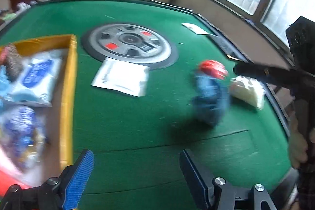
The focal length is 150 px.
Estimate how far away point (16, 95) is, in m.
0.150
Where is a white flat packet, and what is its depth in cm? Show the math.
Position in the image: (121, 78)
Opposite edges: (97, 71), (146, 82)
Apparent span = sqrt((146 - 97)^2 + (82 - 71)^2) = 50 px
Actual span: about 8.2 cm
Depth = focal length * actual span / apparent span = 150 * 8.2 / 50 = 24.6 cm
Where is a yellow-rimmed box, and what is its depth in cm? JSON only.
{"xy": [68, 98], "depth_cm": 16.0}
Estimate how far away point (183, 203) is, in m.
0.142
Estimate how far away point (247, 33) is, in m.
0.862
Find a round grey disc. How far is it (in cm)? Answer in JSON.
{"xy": [129, 43], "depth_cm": 30.0}
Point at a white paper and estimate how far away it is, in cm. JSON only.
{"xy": [193, 28], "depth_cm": 46.7}
